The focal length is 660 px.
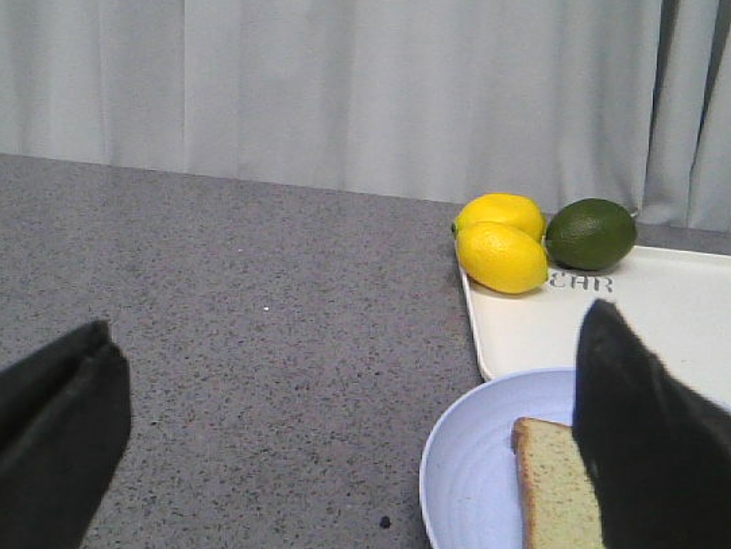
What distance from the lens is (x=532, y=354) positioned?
0.49 metres

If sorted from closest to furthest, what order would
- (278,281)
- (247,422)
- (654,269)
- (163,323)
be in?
1. (247,422)
2. (163,323)
3. (278,281)
4. (654,269)

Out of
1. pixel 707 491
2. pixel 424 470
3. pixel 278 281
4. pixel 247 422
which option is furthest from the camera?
pixel 278 281

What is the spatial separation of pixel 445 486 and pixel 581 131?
49.4 centimetres

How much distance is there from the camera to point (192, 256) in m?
0.58

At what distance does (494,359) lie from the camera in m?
0.48

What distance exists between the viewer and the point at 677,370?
1.633 ft

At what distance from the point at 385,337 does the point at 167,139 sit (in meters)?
0.38

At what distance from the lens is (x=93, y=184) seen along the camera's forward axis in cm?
69.9

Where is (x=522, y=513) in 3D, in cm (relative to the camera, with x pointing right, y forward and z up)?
(8.0, 34.8, -12.1)

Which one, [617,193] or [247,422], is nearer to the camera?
[247,422]

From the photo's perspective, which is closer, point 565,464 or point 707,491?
point 707,491

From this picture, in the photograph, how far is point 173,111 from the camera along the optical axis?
71.0 cm

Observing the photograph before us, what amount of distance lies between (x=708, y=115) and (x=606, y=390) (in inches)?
28.13

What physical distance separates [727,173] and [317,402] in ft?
1.83

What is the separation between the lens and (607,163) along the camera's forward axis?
2.406 feet

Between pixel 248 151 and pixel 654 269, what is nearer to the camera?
pixel 654 269

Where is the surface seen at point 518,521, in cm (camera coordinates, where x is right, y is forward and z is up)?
(7.8, 34.7, -12.5)

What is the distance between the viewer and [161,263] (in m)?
0.56

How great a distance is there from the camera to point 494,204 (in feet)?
1.96

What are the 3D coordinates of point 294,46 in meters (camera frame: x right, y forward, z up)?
(-0.074, 0.674, 0.236)

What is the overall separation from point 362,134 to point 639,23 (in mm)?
301

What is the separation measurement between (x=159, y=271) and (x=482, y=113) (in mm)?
376
